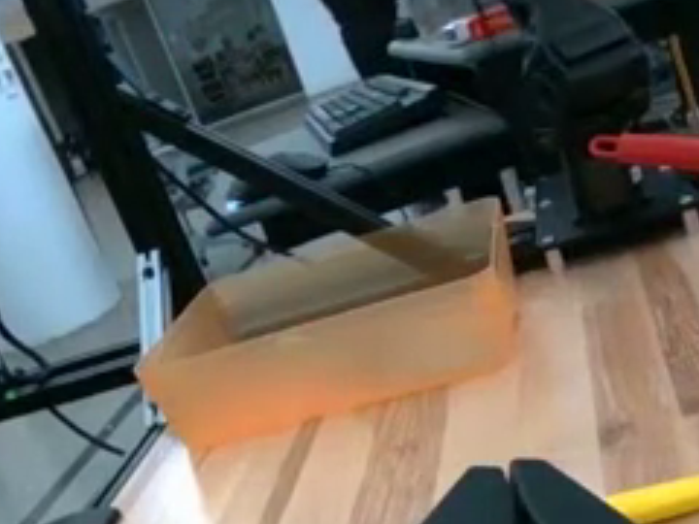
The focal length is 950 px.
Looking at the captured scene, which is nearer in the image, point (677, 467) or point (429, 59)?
point (677, 467)

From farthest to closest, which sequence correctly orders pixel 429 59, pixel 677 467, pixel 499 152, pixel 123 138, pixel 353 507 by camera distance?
pixel 429 59, pixel 499 152, pixel 123 138, pixel 353 507, pixel 677 467

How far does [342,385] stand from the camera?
2.043ft

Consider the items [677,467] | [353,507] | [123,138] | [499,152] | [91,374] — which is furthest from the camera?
[499,152]

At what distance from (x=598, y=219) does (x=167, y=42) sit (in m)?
4.80

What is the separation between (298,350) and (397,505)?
158 mm

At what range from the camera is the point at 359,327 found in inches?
23.95

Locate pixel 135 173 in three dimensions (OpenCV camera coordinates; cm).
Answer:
(-17.4, -7.2, 79.9)

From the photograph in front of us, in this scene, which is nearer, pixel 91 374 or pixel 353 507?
pixel 353 507

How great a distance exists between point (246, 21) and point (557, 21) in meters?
4.74

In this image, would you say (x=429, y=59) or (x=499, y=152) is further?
(x=429, y=59)

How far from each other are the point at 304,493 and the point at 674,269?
313mm

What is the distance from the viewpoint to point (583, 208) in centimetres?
74.7

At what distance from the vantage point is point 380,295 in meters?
0.78

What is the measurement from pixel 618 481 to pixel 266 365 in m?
0.27

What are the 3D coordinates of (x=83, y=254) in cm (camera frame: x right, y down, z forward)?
(-133.6, -2.8, 489.1)

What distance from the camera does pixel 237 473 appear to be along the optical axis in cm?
60.3

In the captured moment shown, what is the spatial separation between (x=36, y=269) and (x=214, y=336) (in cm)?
435.6

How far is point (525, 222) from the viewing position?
811mm

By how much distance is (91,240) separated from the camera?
16.213 feet

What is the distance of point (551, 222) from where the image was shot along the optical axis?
777 mm

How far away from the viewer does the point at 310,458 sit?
583mm

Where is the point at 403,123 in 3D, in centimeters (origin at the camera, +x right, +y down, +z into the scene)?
(7.2, -17.6, 122.6)
